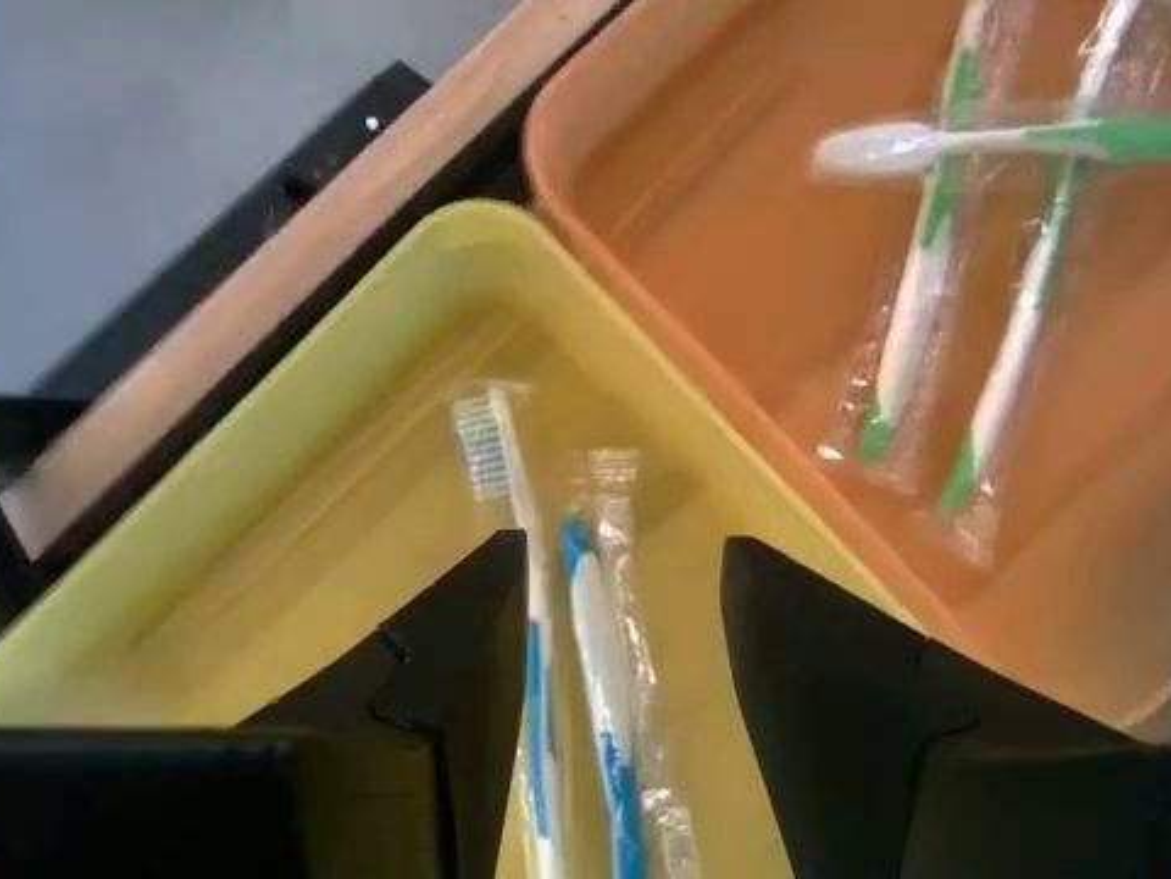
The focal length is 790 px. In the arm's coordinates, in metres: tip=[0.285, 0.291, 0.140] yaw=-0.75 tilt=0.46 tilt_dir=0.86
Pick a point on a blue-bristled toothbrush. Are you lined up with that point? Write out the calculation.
Blue-bristled toothbrush: pixel (596, 626)
Going straight down, the gripper lands at: (601, 559)
Gap right in the image ≈ -0.002 m
Gap up in the image ≈ -0.018 m
Image right, in the arm's axes = (cos(yaw), sin(yaw)) = (cos(-0.75), sin(-0.75)) = (0.732, -0.682)
Image up, in the arm's axes = (-sin(yaw), cos(yaw)) = (0.682, 0.732)
Move = gap right × image right + gap up × image up = -0.002 × (0.732, -0.682) + (-0.018) × (0.682, 0.732) = (-0.014, -0.012) m
New position = tip + move = (0.285, 0.291) + (-0.014, -0.012) = (0.271, 0.279) m
Length of the move = √((-0.014)² + (-0.012)²) = 0.018 m
Lined up (within 0.02 m)? 0.018 < 0.02, so yes
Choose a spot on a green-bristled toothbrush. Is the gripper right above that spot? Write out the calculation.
Green-bristled toothbrush: pixel (923, 284)
Going straight down, the gripper lands at: (601, 559)
Gap right in the image ≈ 0.088 m
Gap up in the image ≈ 0.075 m
Image right, in the arm's axes = (cos(yaw), sin(yaw)) = (cos(-0.75), sin(-0.75)) = (0.732, -0.682)
Image up, in the arm's axes = (-sin(yaw), cos(yaw)) = (0.682, 0.732)
Move = gap right × image right + gap up × image up = 0.088 × (0.732, -0.682) + 0.075 × (0.682, 0.732) = (0.116, -0.005) m
New position = tip + move = (0.285, 0.291) + (0.116, -0.005) = (0.401, 0.286) m
Length of the move = √(0.116² + (-0.005)²) = 0.116 m
Lined up (within 0.02 m)? 0.116 ≥ 0.02, so no
